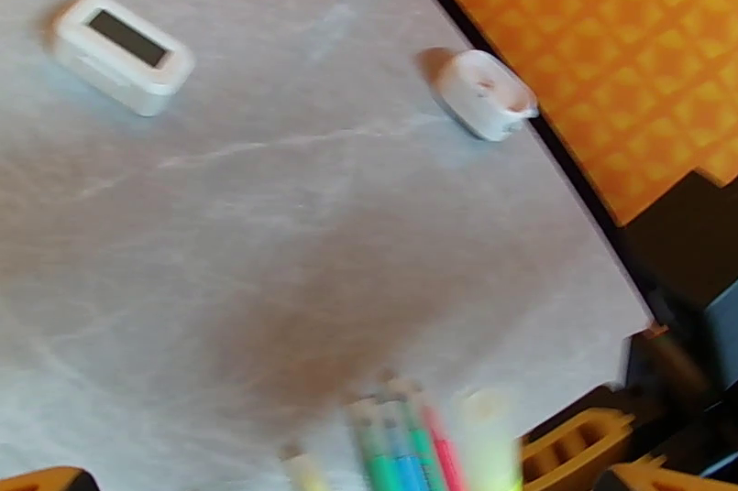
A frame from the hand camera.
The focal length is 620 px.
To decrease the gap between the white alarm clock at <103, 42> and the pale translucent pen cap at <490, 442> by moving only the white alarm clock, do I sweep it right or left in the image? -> Right
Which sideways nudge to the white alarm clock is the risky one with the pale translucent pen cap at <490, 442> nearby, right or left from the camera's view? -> Right
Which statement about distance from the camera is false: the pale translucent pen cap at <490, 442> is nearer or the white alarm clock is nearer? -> The white alarm clock is nearer
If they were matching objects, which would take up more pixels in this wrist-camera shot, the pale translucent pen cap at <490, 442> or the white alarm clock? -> The pale translucent pen cap
